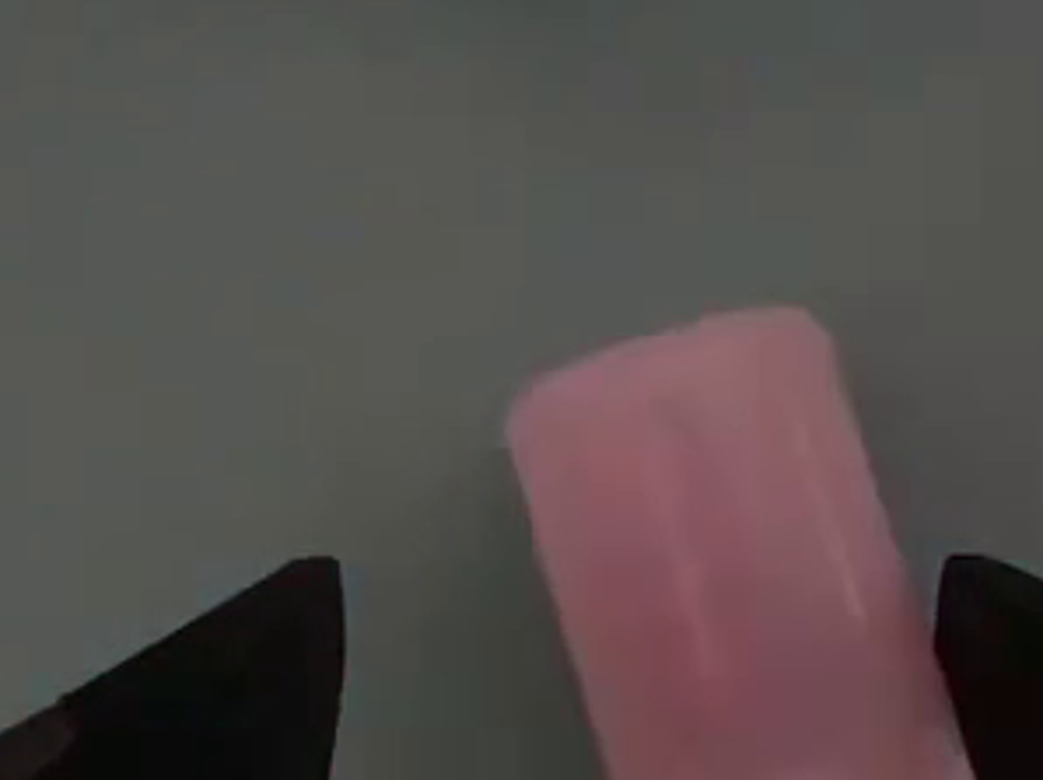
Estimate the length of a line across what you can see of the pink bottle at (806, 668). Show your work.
Real span ≈ 3.0 cm
Opposite edges: (597, 736), (930, 629)
Span in pixels = √((930 - 597)² + (736 - 629)²) = 350 px
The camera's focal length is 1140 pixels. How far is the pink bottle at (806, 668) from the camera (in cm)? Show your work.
Distance = focal length × real span / span in pixels = 1140 × 3.0 / 350 = 9.8 cm
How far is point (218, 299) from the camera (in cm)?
13.6
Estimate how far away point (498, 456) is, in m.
0.133
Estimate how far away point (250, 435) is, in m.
0.134
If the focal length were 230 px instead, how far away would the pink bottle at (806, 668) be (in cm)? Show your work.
Distance = focal length × real span / span in pixels = 230 × 3.0 / 350 = 2.0 cm
